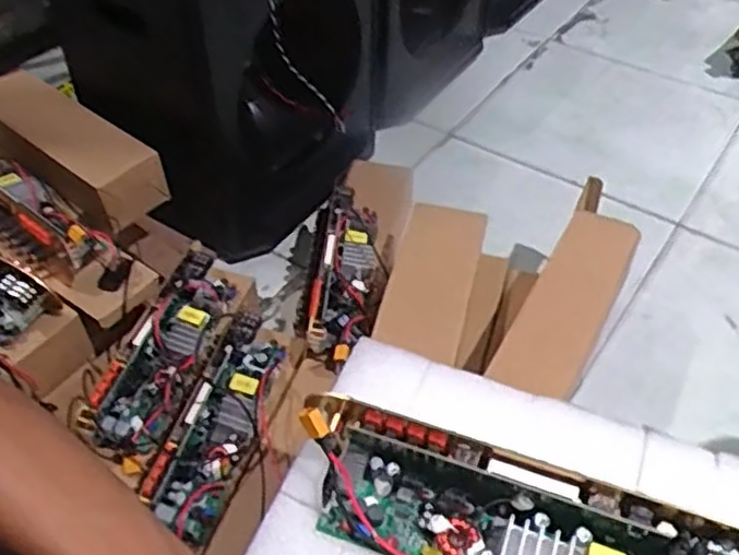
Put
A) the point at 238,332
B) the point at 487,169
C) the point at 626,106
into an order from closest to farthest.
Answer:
the point at 238,332
the point at 487,169
the point at 626,106

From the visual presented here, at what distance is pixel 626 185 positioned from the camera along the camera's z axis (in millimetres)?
1212

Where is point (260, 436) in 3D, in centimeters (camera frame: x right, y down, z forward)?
(-11.4, 16.5, 76.8)

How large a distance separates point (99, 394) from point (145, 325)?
3.79 inches

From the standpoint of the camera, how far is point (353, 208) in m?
0.970

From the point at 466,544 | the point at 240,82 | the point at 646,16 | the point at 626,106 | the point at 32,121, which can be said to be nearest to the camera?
the point at 466,544

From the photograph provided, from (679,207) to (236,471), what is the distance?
0.817 meters

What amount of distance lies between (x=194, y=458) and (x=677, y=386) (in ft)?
1.891

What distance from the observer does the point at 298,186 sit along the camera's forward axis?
1133mm

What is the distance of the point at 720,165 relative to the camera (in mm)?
1206

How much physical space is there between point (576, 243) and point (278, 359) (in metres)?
0.358

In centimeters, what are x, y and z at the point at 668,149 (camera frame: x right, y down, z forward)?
(48.9, -21.0, 123.3)

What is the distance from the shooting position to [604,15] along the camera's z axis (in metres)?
1.528

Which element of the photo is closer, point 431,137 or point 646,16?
point 431,137

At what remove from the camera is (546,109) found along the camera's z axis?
131.5cm

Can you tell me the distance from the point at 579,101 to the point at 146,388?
36.37 inches

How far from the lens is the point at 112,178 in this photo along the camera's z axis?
87.3 centimetres

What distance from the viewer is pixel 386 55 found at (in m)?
1.245

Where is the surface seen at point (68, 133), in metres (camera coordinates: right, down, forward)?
(-0.387, -0.184, 0.936)

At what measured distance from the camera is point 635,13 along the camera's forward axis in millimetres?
1533

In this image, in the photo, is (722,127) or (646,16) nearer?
(722,127)

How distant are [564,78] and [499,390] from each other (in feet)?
3.261

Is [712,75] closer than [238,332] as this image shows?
No
